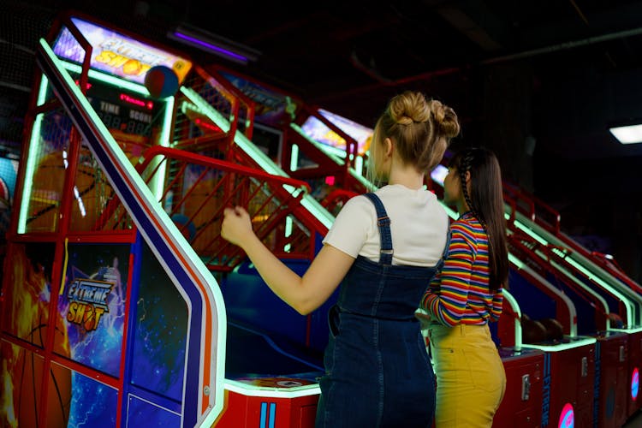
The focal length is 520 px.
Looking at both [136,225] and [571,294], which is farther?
[571,294]

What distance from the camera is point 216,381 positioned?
1.73 meters

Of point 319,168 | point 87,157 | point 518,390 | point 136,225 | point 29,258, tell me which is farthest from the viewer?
point 319,168

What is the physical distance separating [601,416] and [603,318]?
1.16m

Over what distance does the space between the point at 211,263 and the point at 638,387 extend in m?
4.43

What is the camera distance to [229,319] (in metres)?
4.10

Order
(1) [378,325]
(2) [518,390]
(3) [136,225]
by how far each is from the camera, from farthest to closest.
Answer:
(2) [518,390]
(3) [136,225]
(1) [378,325]

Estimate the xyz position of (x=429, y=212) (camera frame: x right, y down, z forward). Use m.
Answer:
(0.28, 0.00, 1.34)

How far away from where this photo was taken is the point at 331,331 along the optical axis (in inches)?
51.9

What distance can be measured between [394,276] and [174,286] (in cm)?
120

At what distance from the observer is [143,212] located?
2320 millimetres

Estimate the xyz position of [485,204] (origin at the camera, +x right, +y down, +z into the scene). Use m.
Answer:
(0.61, -0.04, 1.93)

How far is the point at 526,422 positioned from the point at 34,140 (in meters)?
4.14

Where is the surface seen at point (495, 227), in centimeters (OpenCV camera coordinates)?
(64, 5, 191)

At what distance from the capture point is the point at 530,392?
2998 millimetres

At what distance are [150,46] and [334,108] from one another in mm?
4783

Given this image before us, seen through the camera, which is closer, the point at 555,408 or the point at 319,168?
the point at 555,408

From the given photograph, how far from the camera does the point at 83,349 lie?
274cm

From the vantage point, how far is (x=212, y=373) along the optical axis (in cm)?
175

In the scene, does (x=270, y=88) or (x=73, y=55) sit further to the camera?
(x=270, y=88)

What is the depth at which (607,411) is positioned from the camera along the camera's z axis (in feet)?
14.2

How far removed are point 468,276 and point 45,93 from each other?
409cm

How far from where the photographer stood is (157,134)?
238 inches
